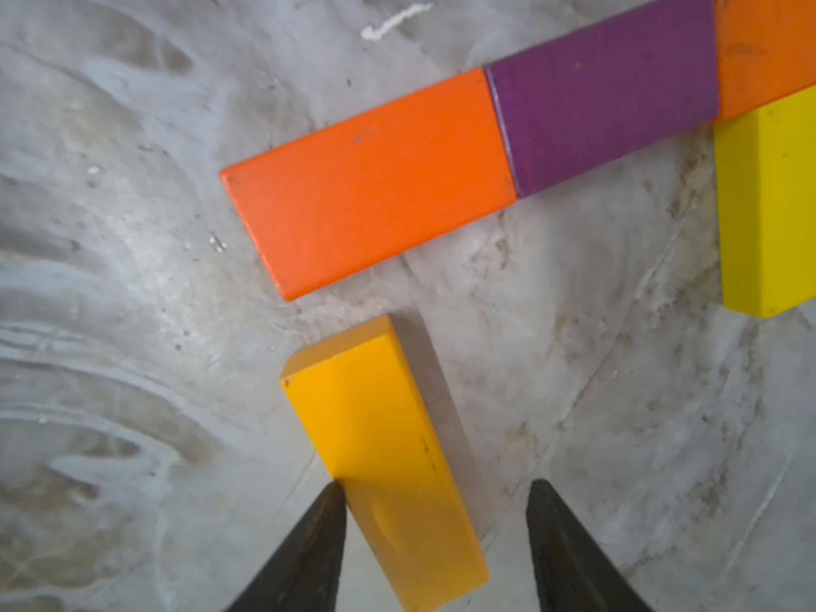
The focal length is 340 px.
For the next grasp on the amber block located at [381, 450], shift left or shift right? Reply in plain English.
To reach the amber block located at [381, 450], the hand has to go left.

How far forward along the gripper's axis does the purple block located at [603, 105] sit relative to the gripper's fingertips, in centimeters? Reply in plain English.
The purple block located at [603, 105] lies ahead of the gripper tips, along the gripper axis, by 3.1 centimeters.

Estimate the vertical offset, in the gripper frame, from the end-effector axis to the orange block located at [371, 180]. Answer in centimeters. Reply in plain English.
In the gripper frame, the vertical correction needed to align with the orange block located at [371, 180] is 7.7 centimeters up.

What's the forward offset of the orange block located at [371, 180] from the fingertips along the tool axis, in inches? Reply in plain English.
Along the gripper's pointing direction, the orange block located at [371, 180] lies ahead of the fingertips by 0.7 inches.

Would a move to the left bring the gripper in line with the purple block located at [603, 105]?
No.

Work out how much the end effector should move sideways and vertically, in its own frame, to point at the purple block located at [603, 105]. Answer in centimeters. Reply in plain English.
The sideways and vertical offset from the gripper's axis to the purple block located at [603, 105] is 3.9 centimeters to the right and 9.1 centimeters up.

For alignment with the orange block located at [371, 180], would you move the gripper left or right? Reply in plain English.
To grasp the orange block located at [371, 180], the jaws have to slide left.

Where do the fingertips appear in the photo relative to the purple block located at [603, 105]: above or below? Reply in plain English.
The fingertips appear below the purple block located at [603, 105] in the photo.

